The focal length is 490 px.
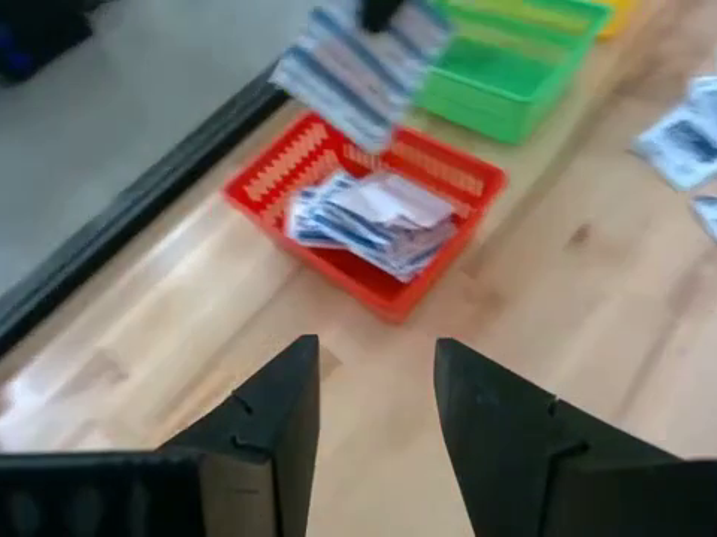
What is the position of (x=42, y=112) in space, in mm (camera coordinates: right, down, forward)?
(-1387, -686, 2046)

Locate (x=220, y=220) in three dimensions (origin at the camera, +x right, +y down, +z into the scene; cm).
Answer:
(-11.1, -3.9, 38.4)

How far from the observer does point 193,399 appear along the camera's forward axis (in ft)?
1.013

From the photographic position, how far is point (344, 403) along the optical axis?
29.2 cm

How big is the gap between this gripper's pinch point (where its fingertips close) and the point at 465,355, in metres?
0.021

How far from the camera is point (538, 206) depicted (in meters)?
0.341

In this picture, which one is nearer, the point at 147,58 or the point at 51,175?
the point at 51,175

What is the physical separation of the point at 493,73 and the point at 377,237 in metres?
0.212

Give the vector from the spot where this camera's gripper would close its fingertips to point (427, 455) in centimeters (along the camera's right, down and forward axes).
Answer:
(3.3, 8.4, 15.9)

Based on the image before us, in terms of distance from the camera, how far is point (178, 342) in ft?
1.091

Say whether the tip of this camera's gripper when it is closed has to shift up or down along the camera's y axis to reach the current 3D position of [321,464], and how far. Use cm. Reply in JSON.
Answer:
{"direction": "down", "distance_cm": 9.3}

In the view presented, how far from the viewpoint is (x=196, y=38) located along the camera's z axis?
6.991ft

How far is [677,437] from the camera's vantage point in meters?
0.254

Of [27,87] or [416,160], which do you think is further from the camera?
[27,87]

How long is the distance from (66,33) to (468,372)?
2.865m

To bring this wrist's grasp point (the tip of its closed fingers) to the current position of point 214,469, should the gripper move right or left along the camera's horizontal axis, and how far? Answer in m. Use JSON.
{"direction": "left", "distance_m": 0.017}

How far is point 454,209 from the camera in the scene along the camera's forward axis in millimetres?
332

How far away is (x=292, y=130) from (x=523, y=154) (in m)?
0.173

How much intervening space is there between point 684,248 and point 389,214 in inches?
7.26

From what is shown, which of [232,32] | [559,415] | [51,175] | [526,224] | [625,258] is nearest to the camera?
[559,415]

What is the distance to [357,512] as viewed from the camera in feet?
0.852

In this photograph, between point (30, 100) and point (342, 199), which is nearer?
point (342, 199)

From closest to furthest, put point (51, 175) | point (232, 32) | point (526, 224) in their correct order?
point (526, 224) → point (51, 175) → point (232, 32)

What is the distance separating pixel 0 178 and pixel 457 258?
7.105 ft

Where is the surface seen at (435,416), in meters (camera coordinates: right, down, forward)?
(0.044, 0.085, 0.279)

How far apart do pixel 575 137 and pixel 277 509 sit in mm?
371

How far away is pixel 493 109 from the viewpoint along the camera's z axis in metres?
0.344
